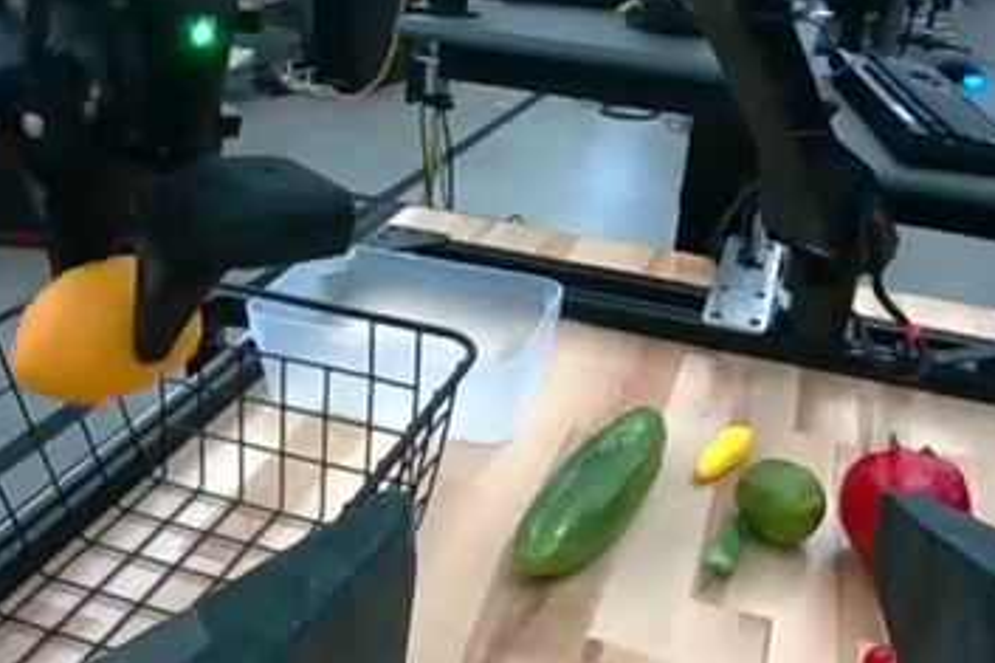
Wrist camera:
Question: To grasp the green cucumber at (593,492), what opening width is needed?
Answer: 4.9 cm.

Question: Please tell me the depth of the green cucumber at (593,492) as seen from the camera.
Answer: 49.7 cm.

